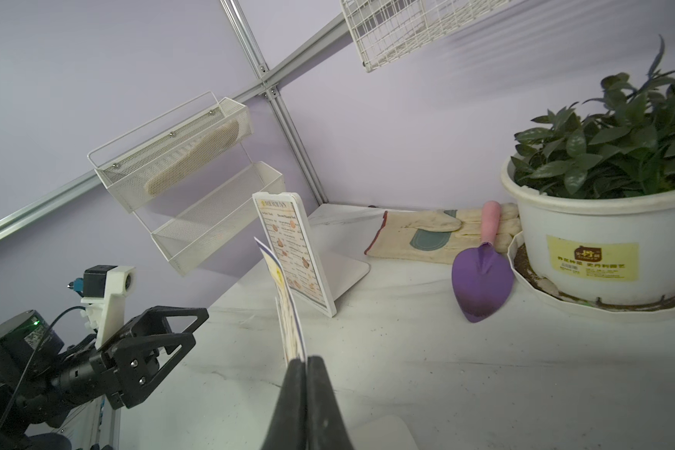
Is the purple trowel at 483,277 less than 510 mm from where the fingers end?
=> yes
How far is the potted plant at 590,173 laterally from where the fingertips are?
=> My estimate is 25.0 cm right.
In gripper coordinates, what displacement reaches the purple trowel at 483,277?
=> Shift 24.3 cm right, 12.9 cm down and 22.5 cm forward.
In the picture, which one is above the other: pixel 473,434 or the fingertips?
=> In the picture, the fingertips are above pixel 473,434.
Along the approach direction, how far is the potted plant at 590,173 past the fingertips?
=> That'd be 16.0 cm.
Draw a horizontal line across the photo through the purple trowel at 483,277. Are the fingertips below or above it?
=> The fingertips appear below the purple trowel at 483,277 in the photo.
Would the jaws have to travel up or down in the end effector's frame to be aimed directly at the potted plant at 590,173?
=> In the gripper's frame, the vertical direction toward the potted plant at 590,173 is up.
